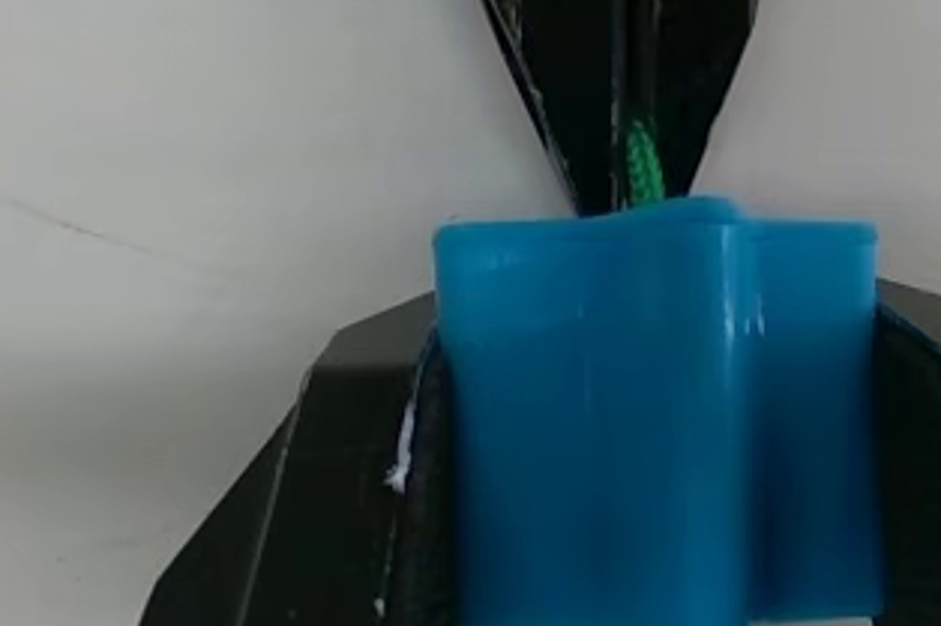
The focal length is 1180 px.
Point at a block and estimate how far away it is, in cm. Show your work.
Position in the image: (657, 429)
Opposite edges: (456, 432), (867, 425)
Size in the image = sqrt((867 - 456)^2 + (432 - 425)^2) = 411 px
True size ≈ 2.8 cm
Distance = focal length * true size / size in the image = 1180 * 2.8 / 411 = 8.0 cm
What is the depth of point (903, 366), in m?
0.08
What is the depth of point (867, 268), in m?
0.08
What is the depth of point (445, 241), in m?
0.08
